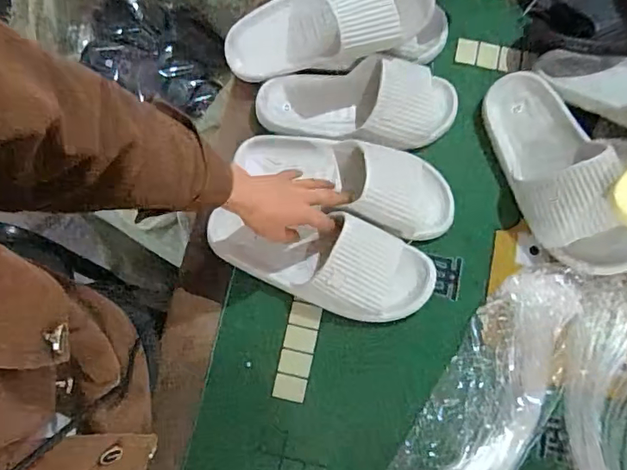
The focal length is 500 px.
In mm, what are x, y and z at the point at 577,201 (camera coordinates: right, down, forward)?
(319, -38, 656)

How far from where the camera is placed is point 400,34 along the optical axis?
0.66 meters

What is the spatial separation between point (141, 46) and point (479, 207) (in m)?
0.72

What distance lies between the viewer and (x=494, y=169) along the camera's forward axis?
74.0cm

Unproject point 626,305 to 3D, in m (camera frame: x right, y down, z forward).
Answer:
(0.393, 0.093, 0.676)

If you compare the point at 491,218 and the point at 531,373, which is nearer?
the point at 531,373

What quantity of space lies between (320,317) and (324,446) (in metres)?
0.16

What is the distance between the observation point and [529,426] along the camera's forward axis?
608mm

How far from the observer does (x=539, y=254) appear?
2.295ft

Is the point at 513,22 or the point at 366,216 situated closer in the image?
the point at 366,216

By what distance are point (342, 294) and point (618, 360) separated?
0.36 metres

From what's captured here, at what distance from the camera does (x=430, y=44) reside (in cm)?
75.4

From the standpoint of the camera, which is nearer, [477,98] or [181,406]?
[181,406]

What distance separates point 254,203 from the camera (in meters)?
0.52

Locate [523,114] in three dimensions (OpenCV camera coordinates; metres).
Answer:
(0.283, -0.162, 0.732)

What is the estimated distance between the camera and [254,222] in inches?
20.50

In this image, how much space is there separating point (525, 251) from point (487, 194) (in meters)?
0.09

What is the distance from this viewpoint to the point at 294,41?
68.0cm

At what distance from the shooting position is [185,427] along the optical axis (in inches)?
23.50

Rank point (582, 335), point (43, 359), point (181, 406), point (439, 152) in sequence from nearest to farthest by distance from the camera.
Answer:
1. point (43, 359)
2. point (181, 406)
3. point (582, 335)
4. point (439, 152)

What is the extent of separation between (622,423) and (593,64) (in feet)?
1.58

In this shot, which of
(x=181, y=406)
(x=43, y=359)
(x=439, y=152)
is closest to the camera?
(x=43, y=359)

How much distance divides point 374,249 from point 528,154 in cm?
26.2
